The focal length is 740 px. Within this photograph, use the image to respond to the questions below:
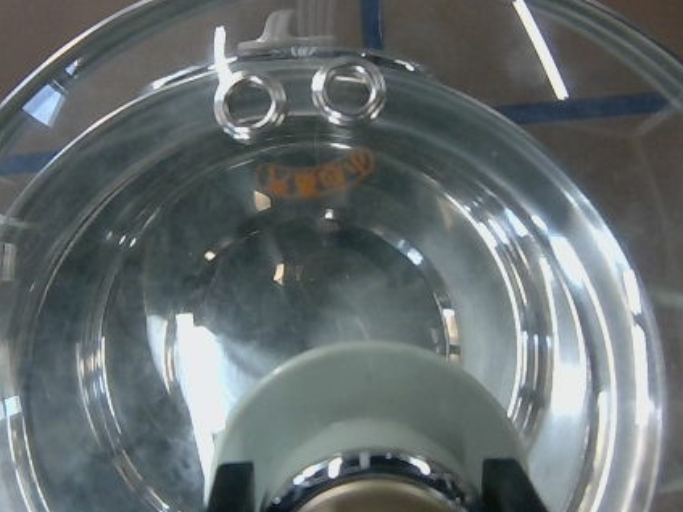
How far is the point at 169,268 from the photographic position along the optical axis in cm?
26.6

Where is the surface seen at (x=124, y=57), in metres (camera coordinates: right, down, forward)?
(-0.053, -0.049, 0.180)

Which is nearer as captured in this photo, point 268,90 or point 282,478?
point 282,478

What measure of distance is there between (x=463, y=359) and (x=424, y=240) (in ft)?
0.16

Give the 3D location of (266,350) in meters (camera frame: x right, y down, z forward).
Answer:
(-0.029, 0.036, 0.286)

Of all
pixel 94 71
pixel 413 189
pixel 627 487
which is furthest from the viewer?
pixel 413 189

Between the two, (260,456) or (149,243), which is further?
(149,243)

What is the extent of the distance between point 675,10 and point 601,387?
205 mm

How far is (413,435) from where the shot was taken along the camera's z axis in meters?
0.15

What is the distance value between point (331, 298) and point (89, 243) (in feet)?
0.32

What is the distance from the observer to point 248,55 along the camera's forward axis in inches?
7.65

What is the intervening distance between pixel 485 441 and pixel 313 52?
0.12 meters

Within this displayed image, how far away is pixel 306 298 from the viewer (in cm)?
28.4

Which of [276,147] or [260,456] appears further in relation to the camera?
[276,147]

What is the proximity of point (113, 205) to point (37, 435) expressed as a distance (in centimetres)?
7.3

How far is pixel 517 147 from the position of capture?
0.24 meters

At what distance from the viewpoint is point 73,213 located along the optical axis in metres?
0.20

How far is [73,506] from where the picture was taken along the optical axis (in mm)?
234

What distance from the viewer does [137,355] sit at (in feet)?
0.87

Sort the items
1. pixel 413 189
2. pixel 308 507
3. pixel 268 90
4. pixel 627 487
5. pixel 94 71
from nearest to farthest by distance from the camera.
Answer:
1. pixel 308 507
2. pixel 94 71
3. pixel 268 90
4. pixel 627 487
5. pixel 413 189

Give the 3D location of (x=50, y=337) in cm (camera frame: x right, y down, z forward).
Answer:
(-8.8, 2.5, 22.4)

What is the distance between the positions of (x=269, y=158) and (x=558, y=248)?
0.10 m

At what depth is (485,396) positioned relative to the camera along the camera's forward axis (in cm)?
16.6
